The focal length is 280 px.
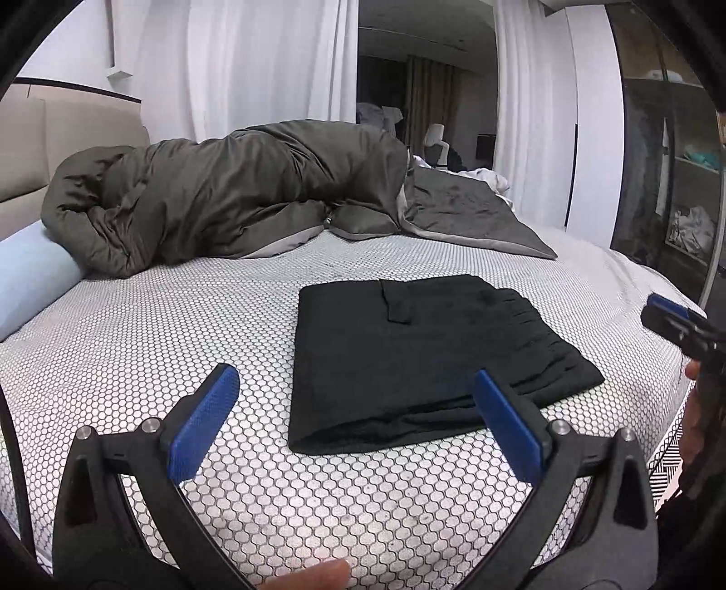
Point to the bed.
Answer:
(159, 327)

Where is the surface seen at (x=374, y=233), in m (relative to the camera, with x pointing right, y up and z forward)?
(0.053, 0.151, 0.743)

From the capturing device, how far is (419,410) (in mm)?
207

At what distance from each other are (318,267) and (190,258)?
0.324 m

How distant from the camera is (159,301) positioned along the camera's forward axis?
1.323ft

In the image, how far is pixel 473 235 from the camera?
0.740m

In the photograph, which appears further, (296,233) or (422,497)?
(296,233)

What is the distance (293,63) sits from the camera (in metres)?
1.341

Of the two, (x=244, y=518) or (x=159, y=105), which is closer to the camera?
(x=244, y=518)

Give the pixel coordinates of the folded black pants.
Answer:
[422,354]

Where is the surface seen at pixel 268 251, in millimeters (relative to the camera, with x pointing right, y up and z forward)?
(-199, 88, 627)

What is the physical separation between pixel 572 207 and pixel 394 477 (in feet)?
7.912

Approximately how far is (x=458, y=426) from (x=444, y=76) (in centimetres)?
457.1

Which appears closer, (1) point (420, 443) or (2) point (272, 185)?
(1) point (420, 443)

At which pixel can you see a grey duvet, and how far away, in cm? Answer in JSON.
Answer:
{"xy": [227, 204], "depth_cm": 58.9}

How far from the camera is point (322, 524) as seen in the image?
0.443 feet

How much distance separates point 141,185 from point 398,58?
4.072m

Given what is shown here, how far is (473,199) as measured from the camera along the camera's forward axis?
0.950 m

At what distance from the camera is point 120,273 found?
49.0cm

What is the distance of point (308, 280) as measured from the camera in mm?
510
